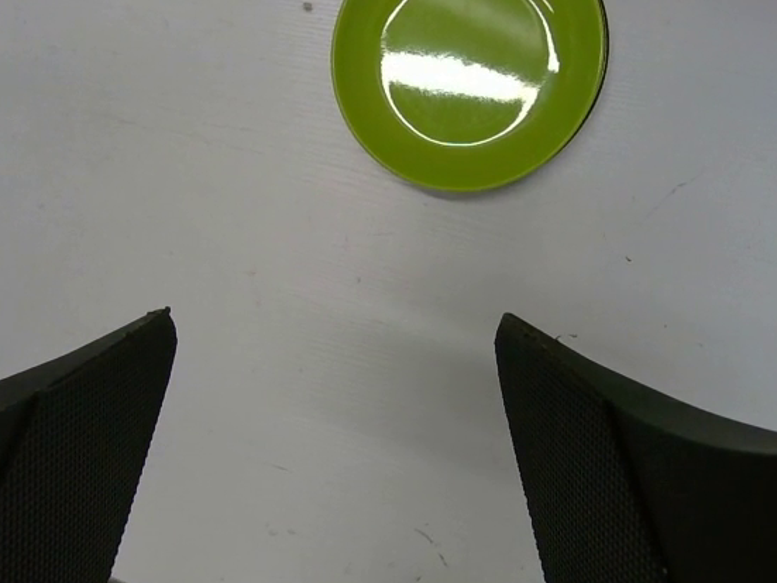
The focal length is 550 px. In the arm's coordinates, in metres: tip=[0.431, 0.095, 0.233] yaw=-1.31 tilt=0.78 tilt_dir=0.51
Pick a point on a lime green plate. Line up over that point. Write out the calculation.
Lime green plate: pixel (471, 45)
Where the gripper would land: (429, 242)
Error right in the picture: about 0.024 m
Error up in the picture: about 0.119 m
Picture right, in the arm's axes = (cos(yaw), sin(yaw)) = (cos(-1.31), sin(-1.31)) = (0.258, -0.966)
Picture up, in the arm's axes = (-sin(yaw), cos(yaw)) = (0.966, 0.258)
Move = error right * picture right + error up * picture up = 0.024 * (0.258, -0.966) + 0.119 * (0.966, 0.258) = (0.121, 0.008) m
Target = tip + move = (0.431, 0.095) + (0.121, 0.008) = (0.552, 0.103) m
Distance to move = sqrt(0.121^2 + 0.008^2) = 0.121 m
Already lined up (within 0.02 m)? 0.121 >= 0.02, so no
